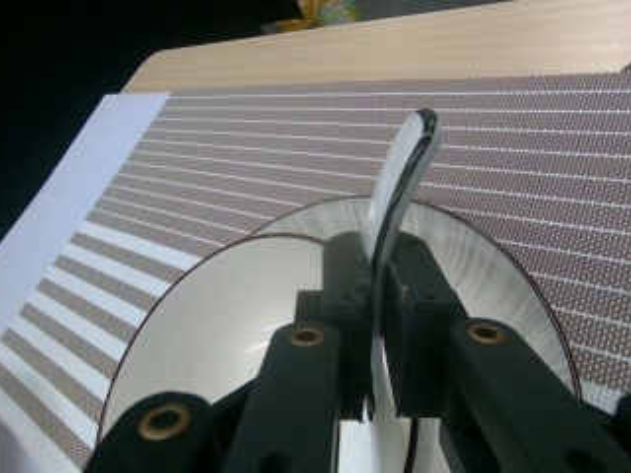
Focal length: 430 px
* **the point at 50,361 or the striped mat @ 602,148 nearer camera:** the striped mat @ 602,148
